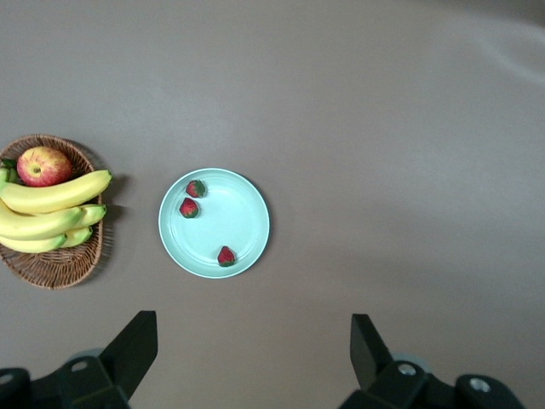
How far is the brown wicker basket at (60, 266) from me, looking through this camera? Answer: Around 0.619 m.
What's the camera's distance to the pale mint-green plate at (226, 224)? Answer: Around 0.607 m.
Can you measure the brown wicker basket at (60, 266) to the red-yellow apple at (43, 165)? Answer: Around 0.202 m.
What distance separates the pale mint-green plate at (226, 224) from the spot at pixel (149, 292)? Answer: Around 0.203 m.
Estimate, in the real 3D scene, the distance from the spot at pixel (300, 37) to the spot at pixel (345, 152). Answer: Around 0.212 m.
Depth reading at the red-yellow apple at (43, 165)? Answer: Around 0.532 m.
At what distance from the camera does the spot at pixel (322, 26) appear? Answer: Around 0.559 m.
